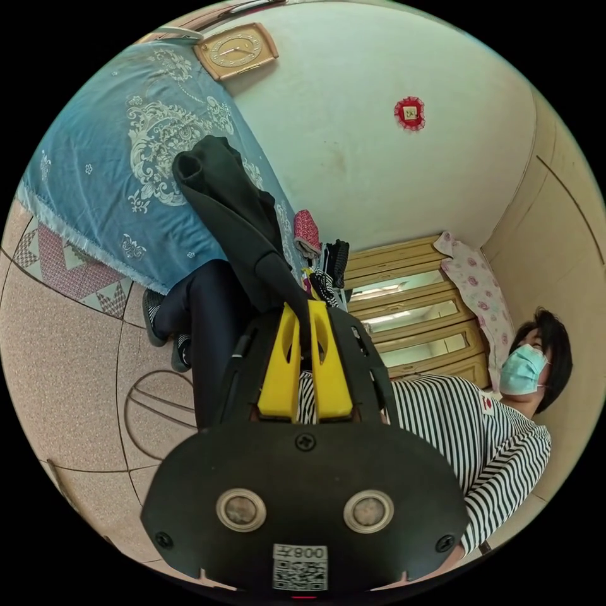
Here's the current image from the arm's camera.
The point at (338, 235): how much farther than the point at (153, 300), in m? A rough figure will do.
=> 1.4
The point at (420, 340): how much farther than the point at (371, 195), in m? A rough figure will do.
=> 0.3
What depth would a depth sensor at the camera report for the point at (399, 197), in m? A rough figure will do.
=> 1.6
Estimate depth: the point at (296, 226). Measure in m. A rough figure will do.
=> 1.5
